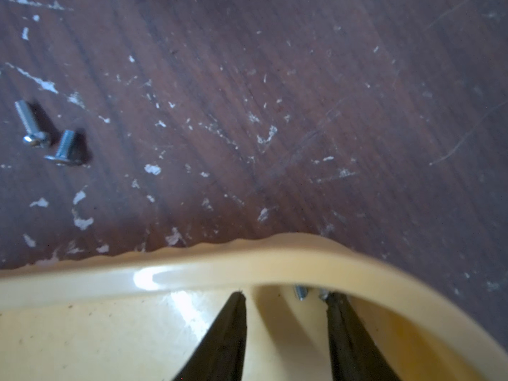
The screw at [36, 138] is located 13.4 cm from the end effector's fingertips.
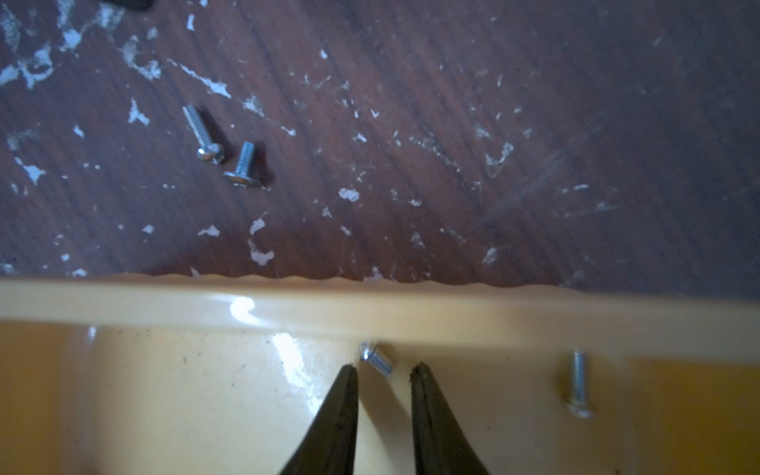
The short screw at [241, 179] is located 8.6 cm from the end effector's fingertips.
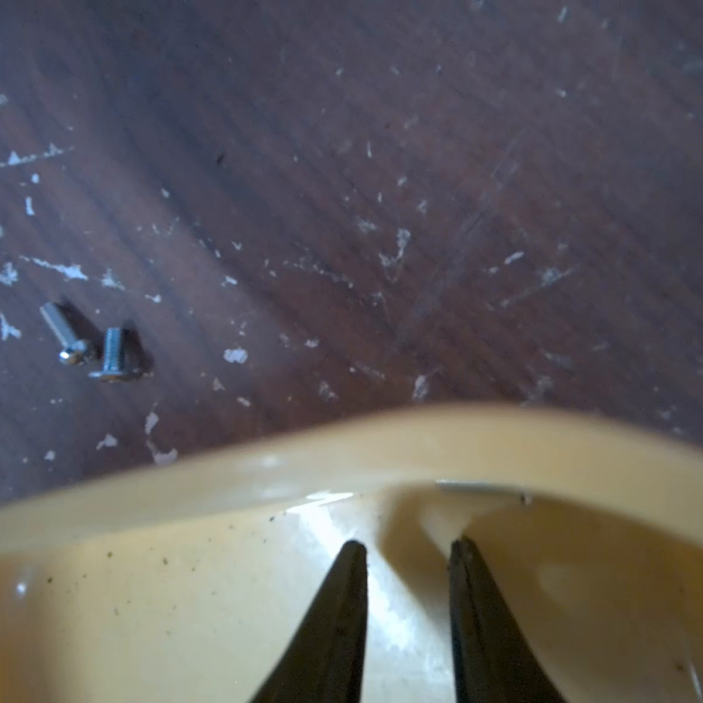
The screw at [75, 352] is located 11.8 cm from the end effector's fingertips.
